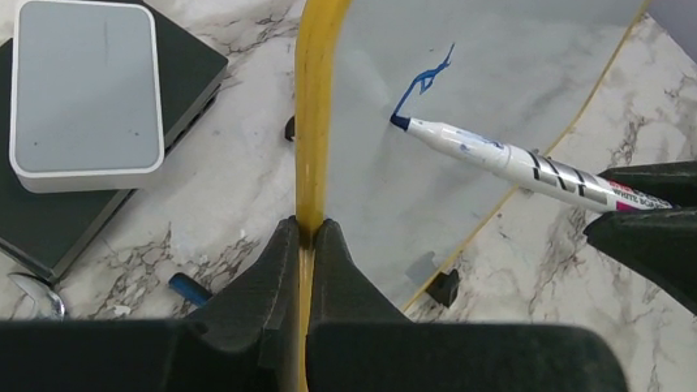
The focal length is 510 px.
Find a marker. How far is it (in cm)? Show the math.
Position in the image: (517, 166)
Edge pixels: (391, 120), (637, 210)
Apparent span = √((637 − 391)² + (210 − 120)²) = 262 px
True span ≈ 7.7 cm
Depth = focal length × true span / apparent span = 510 × 7.7 / 262 = 15.0 cm
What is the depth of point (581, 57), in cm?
27.3
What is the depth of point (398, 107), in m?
0.135
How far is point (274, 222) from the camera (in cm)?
34.6
